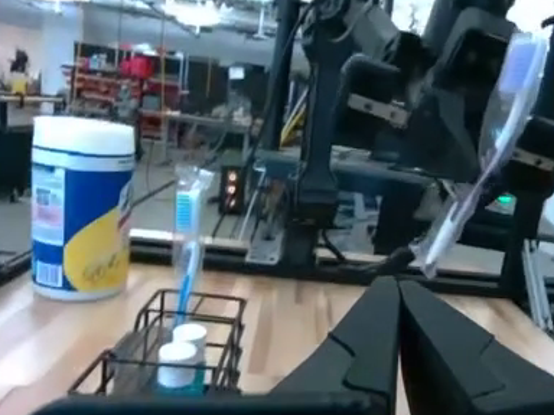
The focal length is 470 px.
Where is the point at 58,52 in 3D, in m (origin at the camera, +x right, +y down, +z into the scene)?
(-1.818, -1.314, 4.326)

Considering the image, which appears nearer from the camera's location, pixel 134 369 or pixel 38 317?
pixel 134 369

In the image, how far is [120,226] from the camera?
657 mm

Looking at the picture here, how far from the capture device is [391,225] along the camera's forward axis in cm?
118.8

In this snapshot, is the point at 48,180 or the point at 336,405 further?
the point at 48,180

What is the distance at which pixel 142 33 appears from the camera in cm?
417.0

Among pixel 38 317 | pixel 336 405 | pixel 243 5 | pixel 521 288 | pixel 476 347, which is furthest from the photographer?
pixel 243 5

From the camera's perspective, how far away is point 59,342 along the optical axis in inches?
21.39

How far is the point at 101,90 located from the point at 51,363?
4.074m

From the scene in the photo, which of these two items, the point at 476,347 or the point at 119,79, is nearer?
the point at 476,347

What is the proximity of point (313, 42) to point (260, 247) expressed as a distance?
14.47 inches

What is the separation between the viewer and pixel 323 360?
66mm

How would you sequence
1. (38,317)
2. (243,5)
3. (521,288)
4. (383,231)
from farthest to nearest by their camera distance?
(243,5) → (383,231) → (521,288) → (38,317)

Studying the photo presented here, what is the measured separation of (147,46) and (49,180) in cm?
387.8

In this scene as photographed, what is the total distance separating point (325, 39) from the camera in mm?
658

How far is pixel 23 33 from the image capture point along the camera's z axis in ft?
14.144

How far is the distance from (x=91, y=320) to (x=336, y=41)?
47.7cm

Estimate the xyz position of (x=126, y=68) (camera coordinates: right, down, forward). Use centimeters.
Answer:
(-122.8, -116.1, 417.2)

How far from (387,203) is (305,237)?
0.466 metres

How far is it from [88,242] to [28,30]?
4378 mm

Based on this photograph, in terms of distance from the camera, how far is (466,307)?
0.735 m

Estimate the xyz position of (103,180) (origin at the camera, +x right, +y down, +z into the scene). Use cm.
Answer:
(-21.1, -3.3, 62.2)

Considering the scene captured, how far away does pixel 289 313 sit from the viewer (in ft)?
2.179
